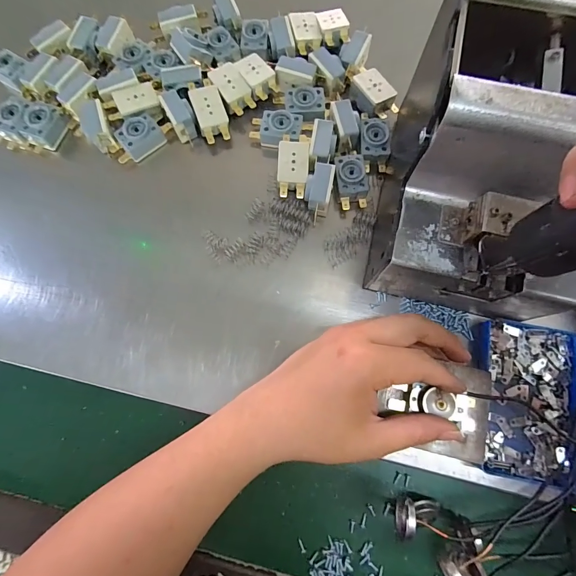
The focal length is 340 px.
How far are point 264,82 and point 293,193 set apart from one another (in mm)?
115

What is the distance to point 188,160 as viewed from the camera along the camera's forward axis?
1.115 feet

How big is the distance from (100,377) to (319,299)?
0.192 metres

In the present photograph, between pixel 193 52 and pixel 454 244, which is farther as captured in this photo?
pixel 193 52

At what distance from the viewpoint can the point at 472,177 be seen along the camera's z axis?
0.215 m

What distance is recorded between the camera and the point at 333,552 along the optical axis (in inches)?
10.49

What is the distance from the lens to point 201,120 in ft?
1.036

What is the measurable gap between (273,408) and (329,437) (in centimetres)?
3.8

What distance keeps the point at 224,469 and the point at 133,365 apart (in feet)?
0.405

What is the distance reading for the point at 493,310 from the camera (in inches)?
10.75

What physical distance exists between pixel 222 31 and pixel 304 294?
0.896 ft

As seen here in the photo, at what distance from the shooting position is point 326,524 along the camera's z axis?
272mm

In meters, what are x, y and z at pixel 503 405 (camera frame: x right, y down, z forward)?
(0.166, 0.090, 0.265)

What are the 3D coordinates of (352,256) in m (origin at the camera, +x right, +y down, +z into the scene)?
(0.057, -0.027, 0.302)

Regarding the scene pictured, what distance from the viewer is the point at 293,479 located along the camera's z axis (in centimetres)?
27.8

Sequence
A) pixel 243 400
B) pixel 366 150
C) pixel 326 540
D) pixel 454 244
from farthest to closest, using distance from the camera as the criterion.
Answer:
pixel 366 150
pixel 326 540
pixel 243 400
pixel 454 244

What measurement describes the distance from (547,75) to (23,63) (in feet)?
1.444

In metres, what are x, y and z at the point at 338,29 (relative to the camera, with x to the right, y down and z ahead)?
(0.048, -0.248, 0.330)

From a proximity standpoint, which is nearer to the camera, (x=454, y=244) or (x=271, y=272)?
(x=454, y=244)

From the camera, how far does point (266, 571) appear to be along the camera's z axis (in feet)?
0.868

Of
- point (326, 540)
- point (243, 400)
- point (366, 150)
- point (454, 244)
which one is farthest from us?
point (366, 150)

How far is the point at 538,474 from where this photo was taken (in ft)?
0.815

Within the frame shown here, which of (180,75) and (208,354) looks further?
(180,75)
